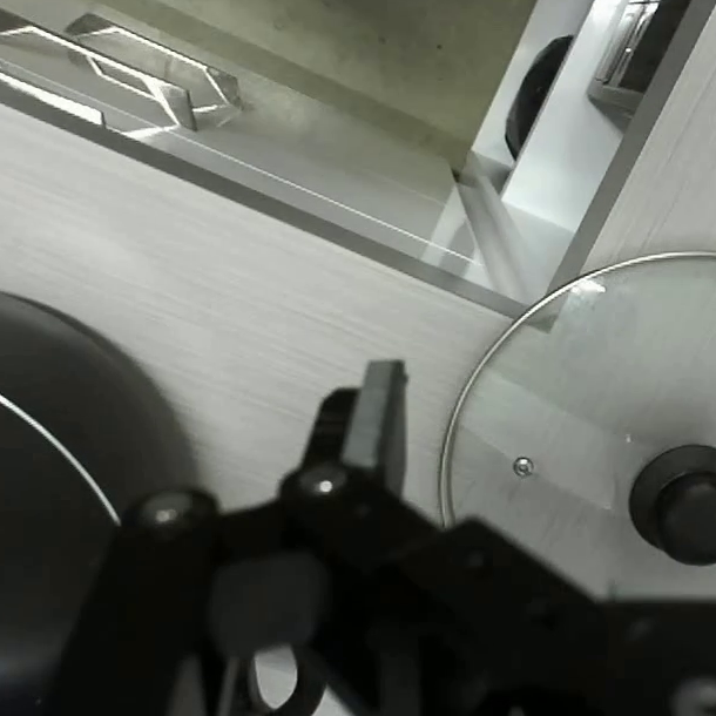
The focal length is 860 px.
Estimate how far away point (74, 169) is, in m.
0.401
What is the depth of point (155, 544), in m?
0.103
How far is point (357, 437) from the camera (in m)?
0.130
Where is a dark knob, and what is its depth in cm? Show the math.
Pixel: (690, 491)
Edge pixels: (690, 446), (690, 563)
Span in pixels = 563 - 446 = 117 px
True span ≈ 5.7 cm
Depth = focal length · true span / span in pixels = 860 · 5.7 / 117 = 41.9 cm
